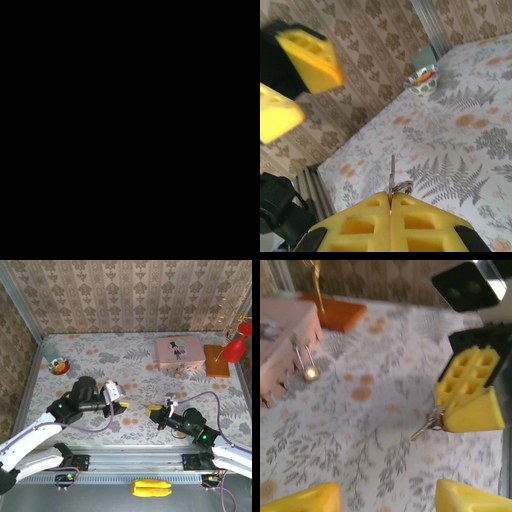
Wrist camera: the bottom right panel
The approach-axis offset between the TCP and the padlock at column 310, row 369 is 392 mm.
The sideways correction needed to align the end effector with the padlock at column 310, row 369 is 148 mm left.
